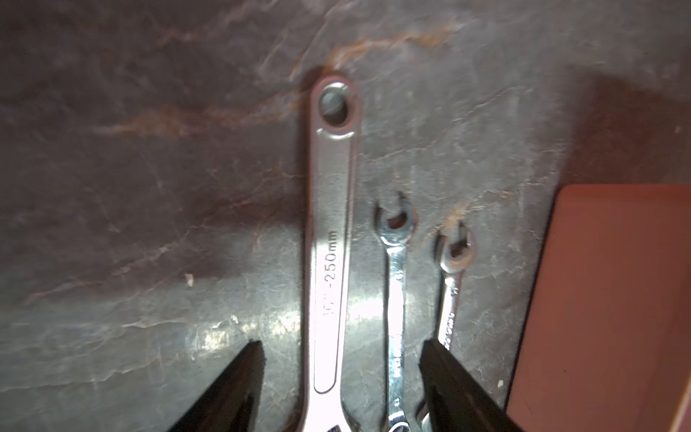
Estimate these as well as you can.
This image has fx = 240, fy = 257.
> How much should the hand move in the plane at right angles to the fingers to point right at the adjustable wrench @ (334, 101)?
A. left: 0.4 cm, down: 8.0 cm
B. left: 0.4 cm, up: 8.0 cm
B. left: 0.4 cm, up: 8.0 cm
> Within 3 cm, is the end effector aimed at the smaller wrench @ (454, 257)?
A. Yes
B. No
B. No
